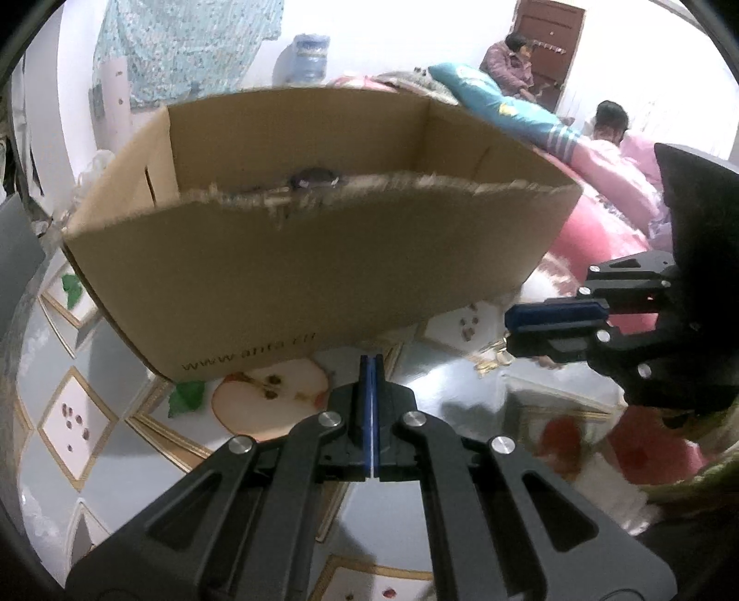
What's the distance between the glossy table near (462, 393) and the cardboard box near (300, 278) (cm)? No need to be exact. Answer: 12 cm
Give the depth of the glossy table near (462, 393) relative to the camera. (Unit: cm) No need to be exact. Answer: 17 cm
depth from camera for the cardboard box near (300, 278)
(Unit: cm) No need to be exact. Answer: 11 cm
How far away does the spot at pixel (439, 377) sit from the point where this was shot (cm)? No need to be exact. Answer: 17 cm
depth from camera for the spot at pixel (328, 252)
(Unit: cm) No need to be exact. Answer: 11 cm
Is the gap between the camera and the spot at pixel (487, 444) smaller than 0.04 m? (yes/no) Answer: no
